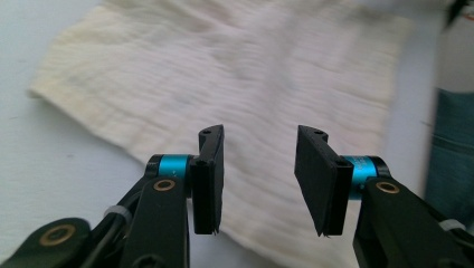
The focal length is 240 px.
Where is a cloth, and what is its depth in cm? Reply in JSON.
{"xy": [167, 68], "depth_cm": 20.7}
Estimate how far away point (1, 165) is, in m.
0.150
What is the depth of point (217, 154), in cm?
8.3
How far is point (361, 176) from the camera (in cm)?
7.7
